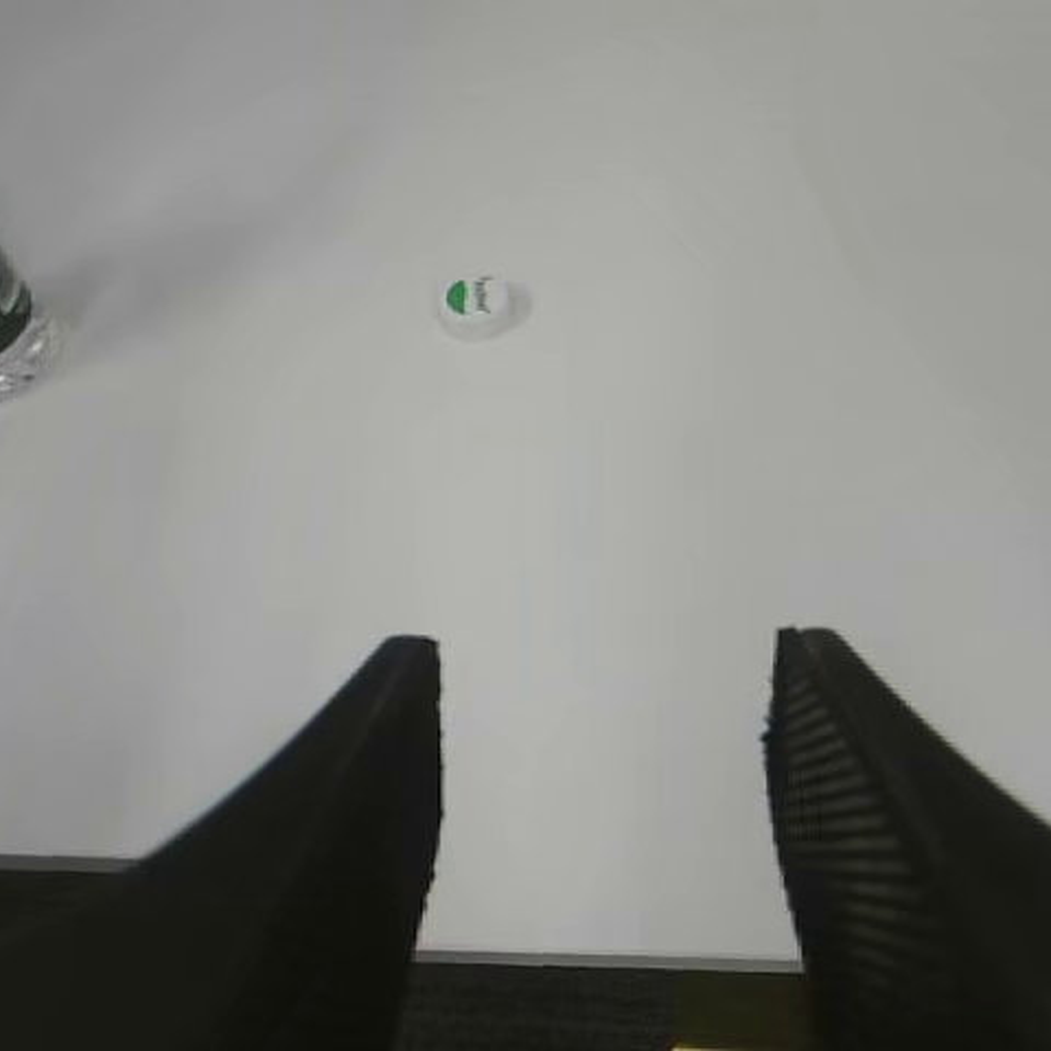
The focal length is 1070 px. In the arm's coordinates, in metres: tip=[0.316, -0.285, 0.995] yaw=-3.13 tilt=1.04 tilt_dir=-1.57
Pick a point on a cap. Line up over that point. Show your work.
Cap: at (478, 298)
Where the gripper would land: (572, 1035)
Error right in the picture ≈ -0.043 m
Error up in the picture ≈ 0.284 m
Picture right, in the arm's axes = (cos(yaw), sin(yaw)) = (cos(-3.13), sin(-3.13)) = (-1.000, -0.012)
Picture up, in the arm's axes = (-sin(yaw), cos(yaw)) = (0.012, -1.000)
Move = error right · picture right + error up · picture up = -0.043 · (-1.000, -0.012) + 0.284 · (0.012, -1.000) = (0.046, -0.283) m
New position = tip + move = (0.316, -0.285) + (0.046, -0.283) = (0.362, -0.568) m
Distance to move = √(0.046² + (-0.283)²) = 0.287 m
Already lined up (within 0.02 m)? 0.287 ≥ 0.02, so no
